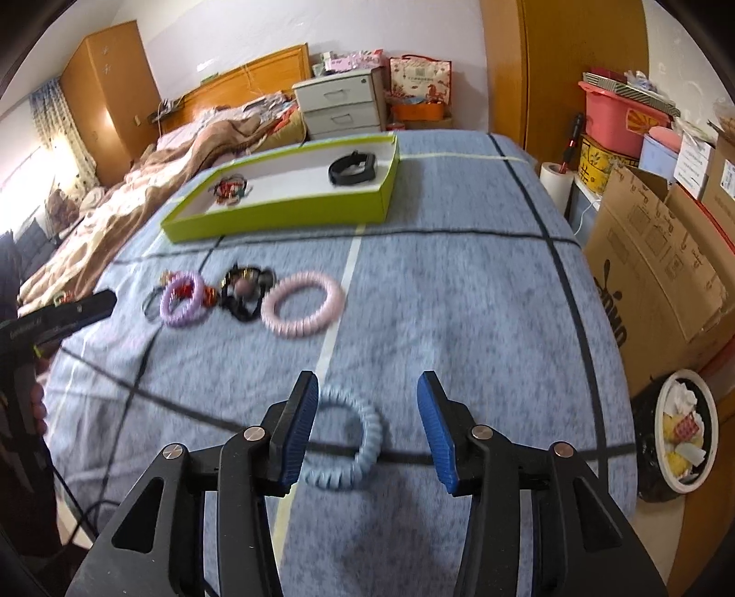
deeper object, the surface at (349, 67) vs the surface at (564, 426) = The surface at (349, 67)
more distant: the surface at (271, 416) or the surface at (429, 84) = The surface at (429, 84)
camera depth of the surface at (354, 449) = 123 mm
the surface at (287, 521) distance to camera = 101 mm
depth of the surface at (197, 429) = 138 mm
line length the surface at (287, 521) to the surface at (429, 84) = 1741 mm
